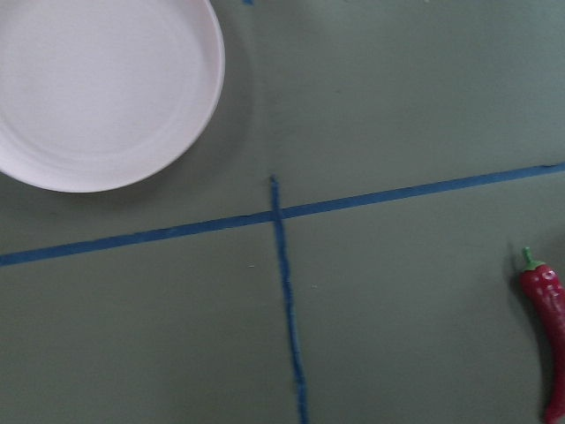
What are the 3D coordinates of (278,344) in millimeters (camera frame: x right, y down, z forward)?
(-4, 118, 373)

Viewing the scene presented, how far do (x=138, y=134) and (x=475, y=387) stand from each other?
0.396 m

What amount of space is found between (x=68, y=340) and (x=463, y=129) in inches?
16.37

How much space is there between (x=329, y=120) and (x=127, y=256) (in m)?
0.222

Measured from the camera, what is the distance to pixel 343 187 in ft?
1.283

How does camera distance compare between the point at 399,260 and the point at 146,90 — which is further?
the point at 399,260

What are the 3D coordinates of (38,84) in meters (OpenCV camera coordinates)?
(-0.205, -0.109, 0.343)

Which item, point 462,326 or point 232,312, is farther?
point 462,326

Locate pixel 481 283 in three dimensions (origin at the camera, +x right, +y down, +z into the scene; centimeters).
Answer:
(19.7, 6.8, 40.7)

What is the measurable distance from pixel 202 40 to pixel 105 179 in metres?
0.149

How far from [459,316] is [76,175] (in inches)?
14.72

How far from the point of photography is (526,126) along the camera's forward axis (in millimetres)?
424

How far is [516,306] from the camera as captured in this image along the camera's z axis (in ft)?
1.355

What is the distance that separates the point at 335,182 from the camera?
0.390 metres

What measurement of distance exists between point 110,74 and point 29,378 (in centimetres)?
26.5

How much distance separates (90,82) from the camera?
0.349 meters

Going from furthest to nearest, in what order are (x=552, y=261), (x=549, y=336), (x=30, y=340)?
1. (x=552, y=261)
2. (x=549, y=336)
3. (x=30, y=340)

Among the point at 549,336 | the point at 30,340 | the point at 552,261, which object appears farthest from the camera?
the point at 552,261

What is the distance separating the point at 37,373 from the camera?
0.343 metres

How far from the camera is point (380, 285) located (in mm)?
392

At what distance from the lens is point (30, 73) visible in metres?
0.342

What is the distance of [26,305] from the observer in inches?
13.49

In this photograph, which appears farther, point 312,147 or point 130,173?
point 312,147
